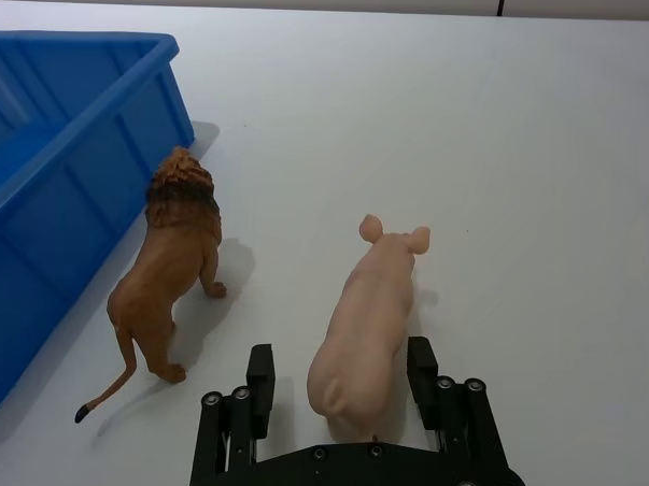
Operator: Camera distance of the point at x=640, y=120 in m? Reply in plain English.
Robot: The z-distance from the camera to the point at x=640, y=120 is 0.289 m.
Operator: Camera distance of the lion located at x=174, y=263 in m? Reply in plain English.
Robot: The z-distance from the camera to the lion located at x=174, y=263 is 0.182 m.
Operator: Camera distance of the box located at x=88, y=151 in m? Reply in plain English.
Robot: The z-distance from the camera to the box located at x=88, y=151 is 0.220 m.
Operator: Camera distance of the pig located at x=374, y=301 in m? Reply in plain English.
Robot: The z-distance from the camera to the pig located at x=374, y=301 is 0.164 m.
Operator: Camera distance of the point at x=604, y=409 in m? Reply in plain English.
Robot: The z-distance from the camera to the point at x=604, y=409 is 0.171 m.
